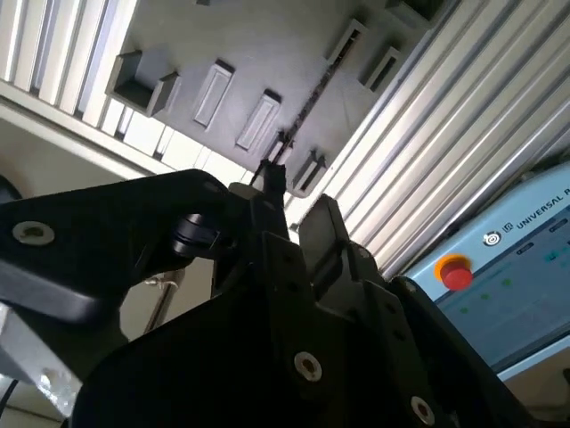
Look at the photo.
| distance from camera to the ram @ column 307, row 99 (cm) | 31.1 |
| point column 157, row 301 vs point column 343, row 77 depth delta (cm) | 20.8 |
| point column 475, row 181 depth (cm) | 35.5 |
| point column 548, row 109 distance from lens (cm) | 31.8 |
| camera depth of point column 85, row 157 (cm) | 35.1 |
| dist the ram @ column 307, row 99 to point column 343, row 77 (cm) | 3.5 |
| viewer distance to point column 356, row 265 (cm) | 11.2 |
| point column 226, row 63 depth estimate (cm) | 29.7 |
